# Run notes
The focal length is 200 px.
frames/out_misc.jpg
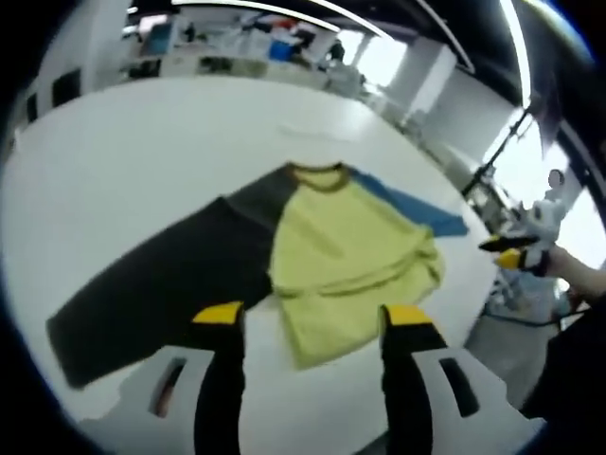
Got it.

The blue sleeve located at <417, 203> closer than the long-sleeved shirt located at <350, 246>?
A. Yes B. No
B. No
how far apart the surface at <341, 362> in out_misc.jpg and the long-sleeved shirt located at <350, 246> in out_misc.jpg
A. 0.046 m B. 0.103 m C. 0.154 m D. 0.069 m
C. 0.154 m
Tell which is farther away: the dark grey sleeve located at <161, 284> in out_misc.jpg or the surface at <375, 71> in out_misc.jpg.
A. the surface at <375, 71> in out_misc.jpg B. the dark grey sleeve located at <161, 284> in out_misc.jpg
A. the surface at <375, 71> in out_misc.jpg
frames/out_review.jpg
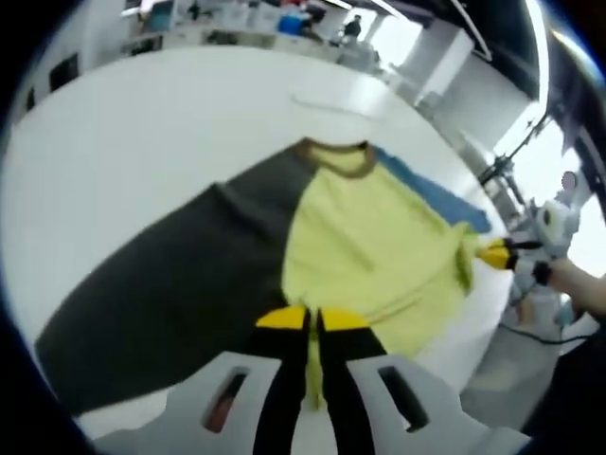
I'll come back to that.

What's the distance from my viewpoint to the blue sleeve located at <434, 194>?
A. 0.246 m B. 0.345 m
B. 0.345 m
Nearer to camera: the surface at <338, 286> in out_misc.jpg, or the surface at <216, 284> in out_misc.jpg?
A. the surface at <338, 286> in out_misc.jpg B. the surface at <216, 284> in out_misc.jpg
B. the surface at <216, 284> in out_misc.jpg
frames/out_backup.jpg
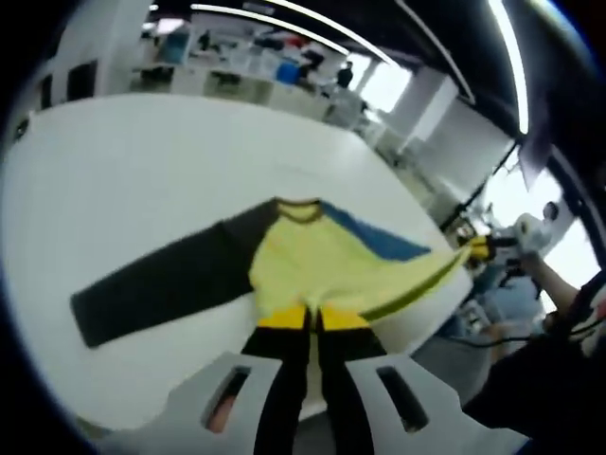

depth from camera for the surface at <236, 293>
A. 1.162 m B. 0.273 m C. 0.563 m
B. 0.273 m
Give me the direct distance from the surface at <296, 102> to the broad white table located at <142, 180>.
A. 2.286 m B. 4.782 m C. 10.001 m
A. 2.286 m
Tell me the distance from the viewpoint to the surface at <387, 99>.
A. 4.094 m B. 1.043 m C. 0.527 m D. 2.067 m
A. 4.094 m
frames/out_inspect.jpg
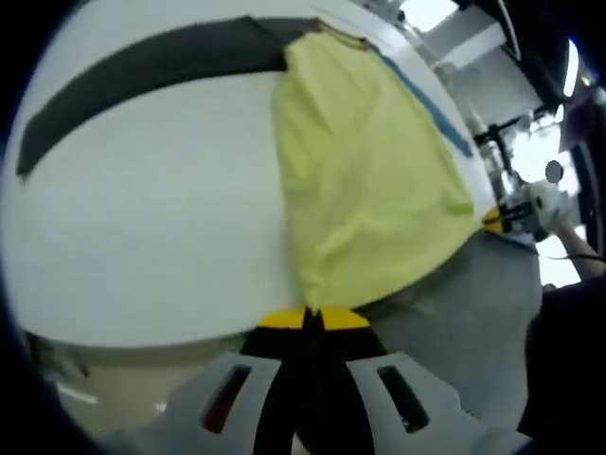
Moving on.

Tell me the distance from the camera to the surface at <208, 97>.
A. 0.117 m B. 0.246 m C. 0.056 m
A. 0.117 m
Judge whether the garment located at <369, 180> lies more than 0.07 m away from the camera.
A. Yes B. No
A. Yes
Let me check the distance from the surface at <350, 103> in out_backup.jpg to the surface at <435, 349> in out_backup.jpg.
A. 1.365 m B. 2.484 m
B. 2.484 m
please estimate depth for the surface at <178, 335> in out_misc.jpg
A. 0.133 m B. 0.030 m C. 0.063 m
A. 0.133 m
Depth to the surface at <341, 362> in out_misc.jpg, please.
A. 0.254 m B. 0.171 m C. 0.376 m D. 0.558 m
B. 0.171 m
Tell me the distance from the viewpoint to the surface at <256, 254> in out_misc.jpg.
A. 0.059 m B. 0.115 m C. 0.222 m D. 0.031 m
C. 0.222 m
